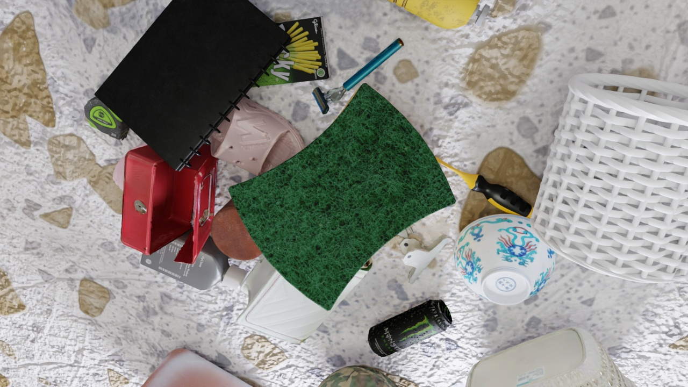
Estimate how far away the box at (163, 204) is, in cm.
74.6
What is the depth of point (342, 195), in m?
0.614
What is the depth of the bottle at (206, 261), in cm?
83.3
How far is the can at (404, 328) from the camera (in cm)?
79.6
